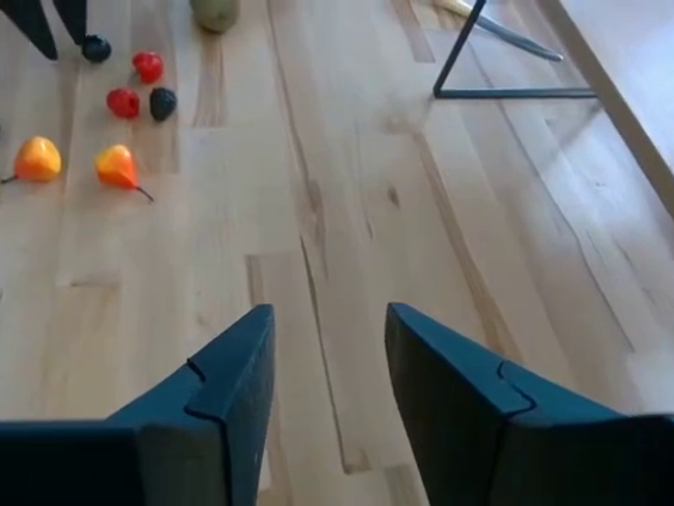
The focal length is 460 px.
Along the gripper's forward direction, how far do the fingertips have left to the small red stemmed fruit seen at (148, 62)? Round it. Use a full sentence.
Only counting the approach direction, the small red stemmed fruit seen at (148, 62) is forward of the fingertip plane by 34 cm.
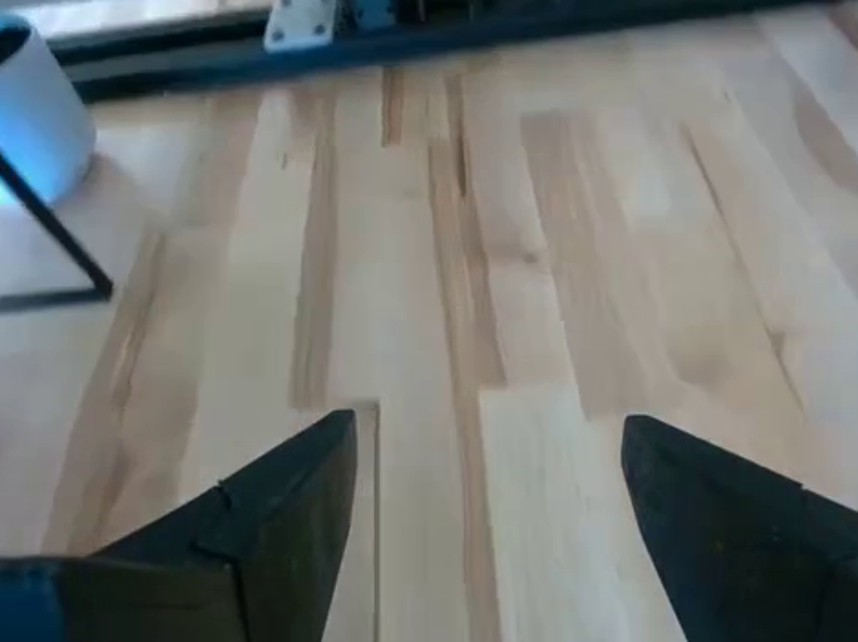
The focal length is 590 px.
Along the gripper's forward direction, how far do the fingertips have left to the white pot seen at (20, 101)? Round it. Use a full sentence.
Only counting the approach direction, the white pot seen at (20, 101) is forward of the fingertip plane by 26 cm.
